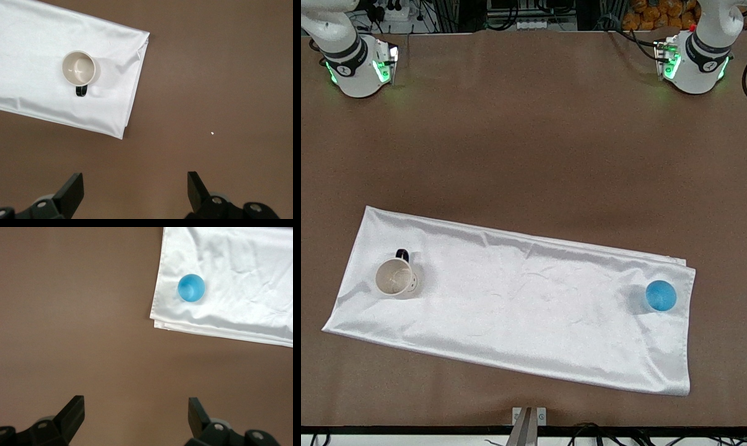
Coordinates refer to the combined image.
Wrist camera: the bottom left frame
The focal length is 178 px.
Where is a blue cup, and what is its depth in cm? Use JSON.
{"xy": [191, 288], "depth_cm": 47.9}
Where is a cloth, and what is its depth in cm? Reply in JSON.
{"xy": [238, 282], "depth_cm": 55.3}
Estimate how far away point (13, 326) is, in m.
0.590
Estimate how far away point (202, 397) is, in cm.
60.4
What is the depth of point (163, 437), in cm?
62.9
